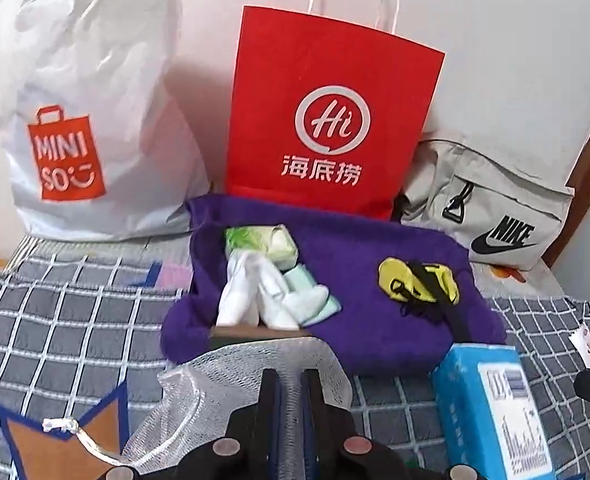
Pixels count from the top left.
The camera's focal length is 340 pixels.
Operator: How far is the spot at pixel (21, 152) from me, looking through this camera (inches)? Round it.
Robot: 11 inches.
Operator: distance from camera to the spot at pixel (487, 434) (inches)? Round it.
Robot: 8 inches.
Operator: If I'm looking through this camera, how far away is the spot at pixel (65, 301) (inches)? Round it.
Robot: 11 inches.
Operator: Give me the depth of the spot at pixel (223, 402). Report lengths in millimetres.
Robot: 125 millimetres.
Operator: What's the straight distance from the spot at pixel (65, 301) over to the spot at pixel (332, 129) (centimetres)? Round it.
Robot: 34 centimetres.
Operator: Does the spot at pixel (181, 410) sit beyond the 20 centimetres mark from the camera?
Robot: No.
